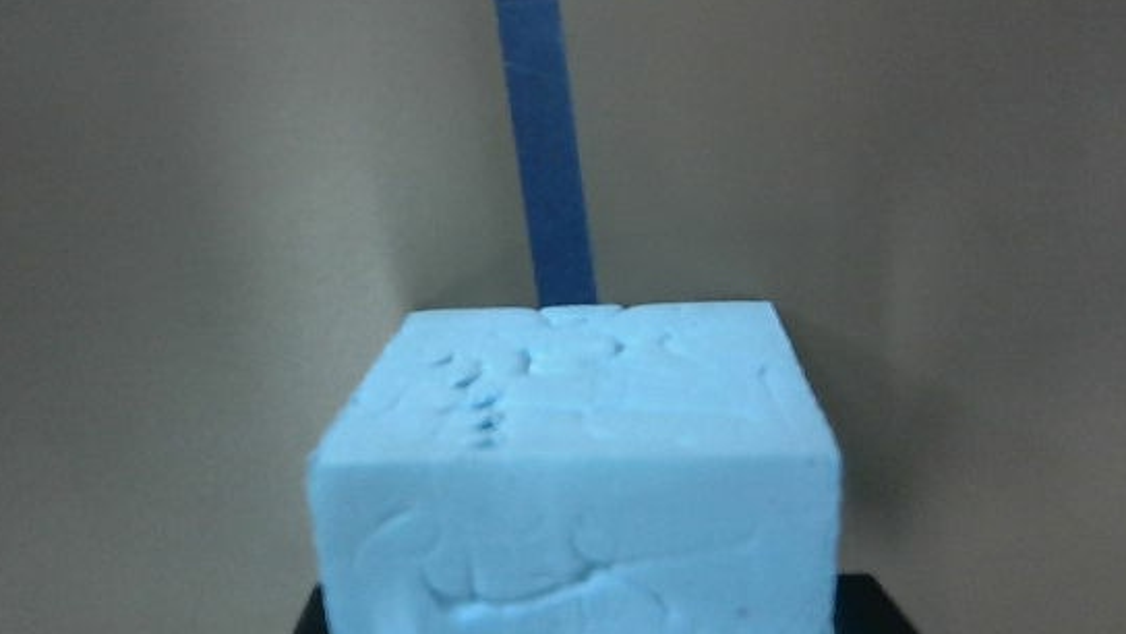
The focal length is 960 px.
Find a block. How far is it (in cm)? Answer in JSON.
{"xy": [572, 502], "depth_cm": 10.6}
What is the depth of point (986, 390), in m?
0.159
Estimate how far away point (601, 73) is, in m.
0.152
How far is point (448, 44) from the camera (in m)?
0.153
